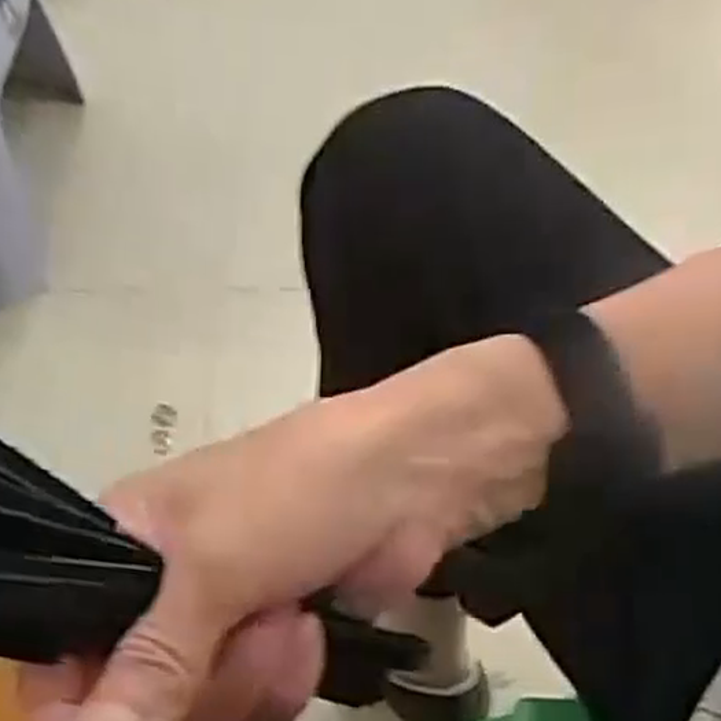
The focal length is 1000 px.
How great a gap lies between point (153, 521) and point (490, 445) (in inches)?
3.57

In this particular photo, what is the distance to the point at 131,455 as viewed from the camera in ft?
3.544

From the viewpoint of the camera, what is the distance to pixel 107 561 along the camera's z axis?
239 mm

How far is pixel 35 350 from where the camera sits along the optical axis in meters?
1.016

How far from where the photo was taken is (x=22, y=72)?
1.143 m

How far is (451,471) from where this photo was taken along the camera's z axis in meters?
0.262

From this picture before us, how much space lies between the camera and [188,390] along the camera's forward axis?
1.047 metres

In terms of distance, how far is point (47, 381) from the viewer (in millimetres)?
1032

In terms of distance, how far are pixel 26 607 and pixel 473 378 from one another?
0.127m

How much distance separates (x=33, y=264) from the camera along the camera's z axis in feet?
3.144

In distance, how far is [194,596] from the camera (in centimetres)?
22.7

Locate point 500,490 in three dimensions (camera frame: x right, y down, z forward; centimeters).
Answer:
(3.7, 3.6, 27.3)

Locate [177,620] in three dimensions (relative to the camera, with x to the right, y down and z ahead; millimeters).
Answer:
(-43, 61, 226)

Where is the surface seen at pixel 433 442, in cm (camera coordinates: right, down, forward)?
(1.8, 2.2, 25.9)
